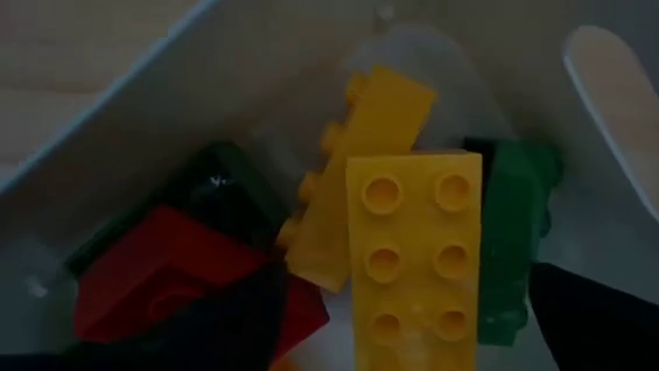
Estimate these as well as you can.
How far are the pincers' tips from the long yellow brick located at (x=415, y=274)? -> 1.7 cm.
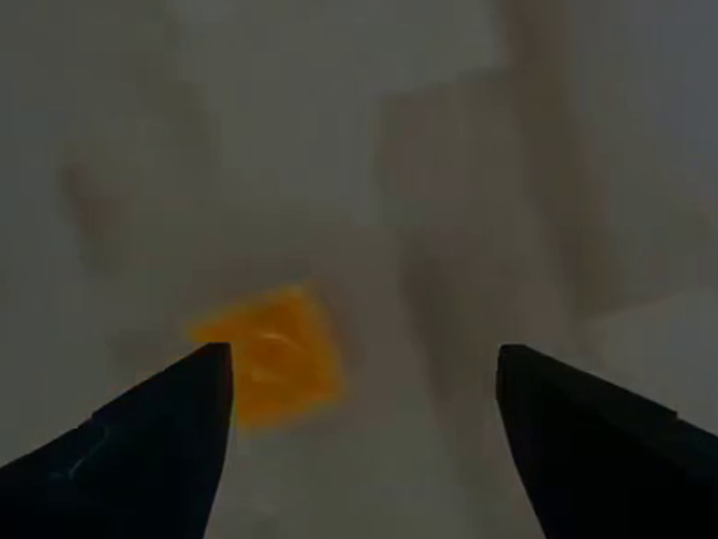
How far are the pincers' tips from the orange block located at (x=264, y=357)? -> 5.3 cm.
